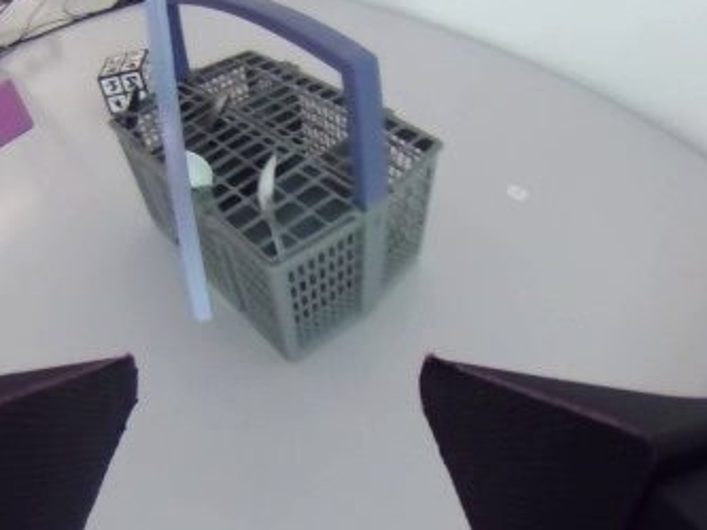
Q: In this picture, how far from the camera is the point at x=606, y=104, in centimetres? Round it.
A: 56 cm
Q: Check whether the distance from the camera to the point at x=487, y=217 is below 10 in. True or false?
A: false
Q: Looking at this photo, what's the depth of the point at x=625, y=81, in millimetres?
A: 543 mm
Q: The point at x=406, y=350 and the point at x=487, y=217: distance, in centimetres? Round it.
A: 16 cm
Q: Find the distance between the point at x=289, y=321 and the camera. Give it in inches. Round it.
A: 12 in
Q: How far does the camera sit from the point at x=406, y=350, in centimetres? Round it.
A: 35 cm
